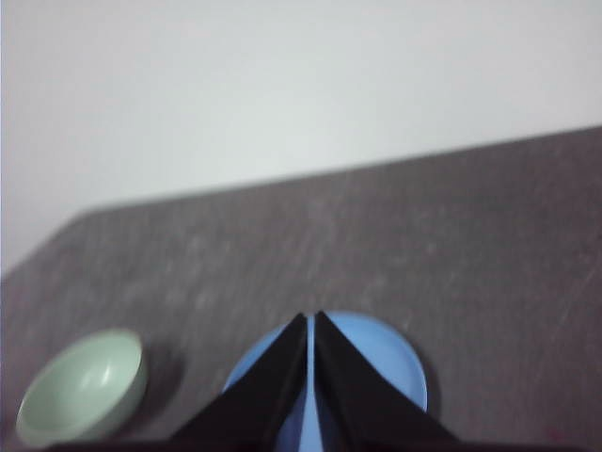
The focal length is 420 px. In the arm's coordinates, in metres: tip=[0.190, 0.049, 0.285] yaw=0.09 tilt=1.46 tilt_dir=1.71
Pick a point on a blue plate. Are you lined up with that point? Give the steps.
Blue plate: at (389, 356)
Spot straight below the gripper: below the picture
Error right in the picture ~ 0.001 m
Error up in the picture ~ 0.218 m
Picture right, in the arm's axes = (cos(yaw), sin(yaw)) = (cos(0.09), sin(0.09)) = (0.996, 0.090)
Picture up, in the arm's axes = (-sin(yaw), cos(yaw)) = (-0.090, 0.996)
Move = error right * picture right + error up * picture up = 0.001 * (0.996, 0.090) + 0.218 * (-0.090, 0.996) = (-0.019, 0.217) m
New position = tip + move = (0.190, 0.049) + (-0.019, 0.217) = (0.171, 0.266) m
Length of the move = sqrt((-0.019)**2 + 0.217**2) = 0.218 m
Lined up (within 0.02 m)? 0.218 >= 0.02, so no
